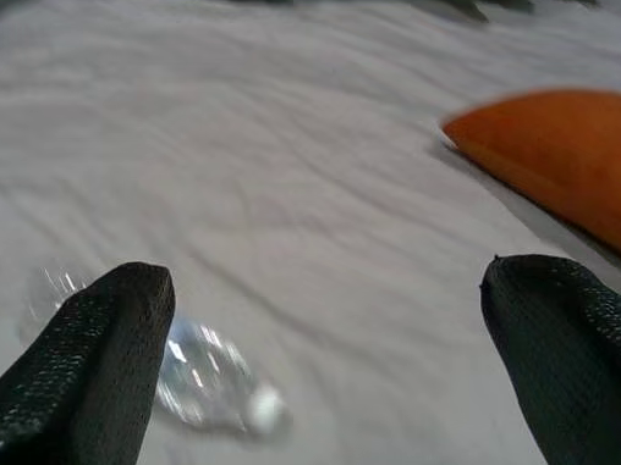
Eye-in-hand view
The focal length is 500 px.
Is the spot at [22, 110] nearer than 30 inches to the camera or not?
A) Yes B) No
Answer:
A) Yes
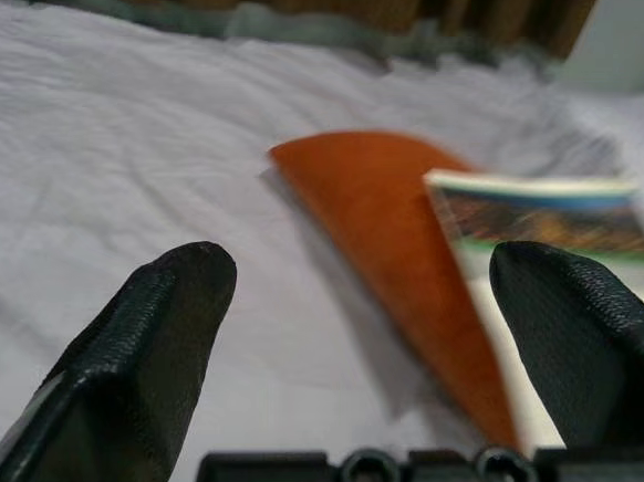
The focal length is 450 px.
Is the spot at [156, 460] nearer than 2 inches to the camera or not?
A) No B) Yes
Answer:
A) No
